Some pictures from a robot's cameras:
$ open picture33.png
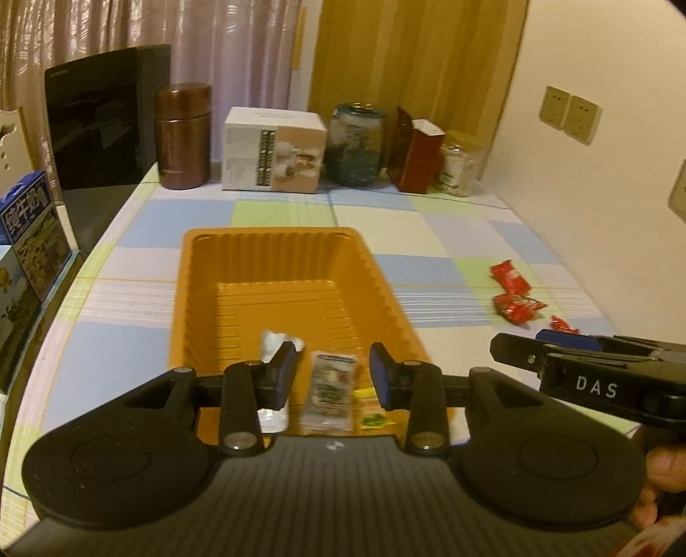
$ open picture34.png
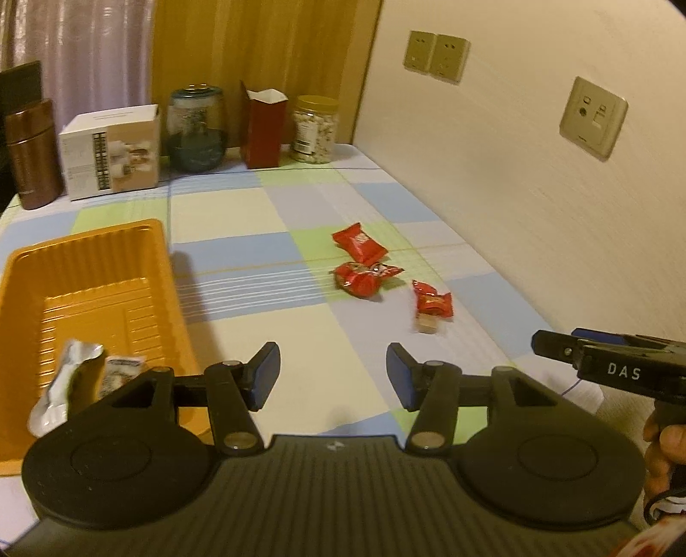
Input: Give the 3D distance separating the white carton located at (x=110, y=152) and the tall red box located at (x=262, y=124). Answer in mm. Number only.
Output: 287
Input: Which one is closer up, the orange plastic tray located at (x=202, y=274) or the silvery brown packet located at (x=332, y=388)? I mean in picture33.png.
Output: silvery brown packet
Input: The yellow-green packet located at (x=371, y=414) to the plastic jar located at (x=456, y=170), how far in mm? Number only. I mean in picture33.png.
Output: 583
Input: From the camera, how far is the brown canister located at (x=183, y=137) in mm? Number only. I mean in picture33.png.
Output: 495
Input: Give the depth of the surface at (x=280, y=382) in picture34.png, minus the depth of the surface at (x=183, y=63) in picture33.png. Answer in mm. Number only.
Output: -838
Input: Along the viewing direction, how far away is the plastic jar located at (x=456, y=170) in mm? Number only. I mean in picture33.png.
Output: 659
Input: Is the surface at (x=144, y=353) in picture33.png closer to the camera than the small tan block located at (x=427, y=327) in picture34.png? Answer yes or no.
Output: Yes
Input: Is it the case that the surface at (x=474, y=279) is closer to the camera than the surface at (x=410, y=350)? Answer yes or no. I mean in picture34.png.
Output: No
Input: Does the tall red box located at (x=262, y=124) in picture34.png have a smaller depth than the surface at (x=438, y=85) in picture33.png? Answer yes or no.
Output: Yes
